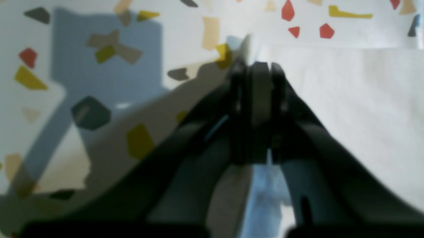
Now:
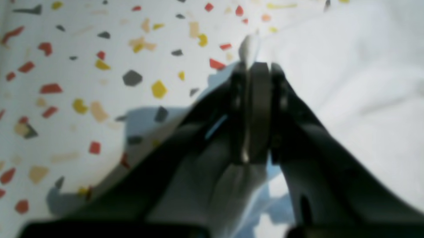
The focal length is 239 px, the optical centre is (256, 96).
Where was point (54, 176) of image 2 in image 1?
out of view
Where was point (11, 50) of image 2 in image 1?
out of view
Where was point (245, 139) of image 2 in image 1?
moved
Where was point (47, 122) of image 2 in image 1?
out of view
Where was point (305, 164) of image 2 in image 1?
on the gripper
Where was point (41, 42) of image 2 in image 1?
out of view
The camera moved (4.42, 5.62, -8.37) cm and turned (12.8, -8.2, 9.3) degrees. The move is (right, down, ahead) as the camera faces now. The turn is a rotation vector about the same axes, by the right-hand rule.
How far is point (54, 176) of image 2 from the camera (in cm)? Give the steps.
Match in image 1: out of view, so can't triangulate
Depth ≈ 15.7 cm
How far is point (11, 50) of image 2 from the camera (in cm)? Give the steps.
Match in image 1: out of view, so can't triangulate
Depth ≈ 18.3 cm
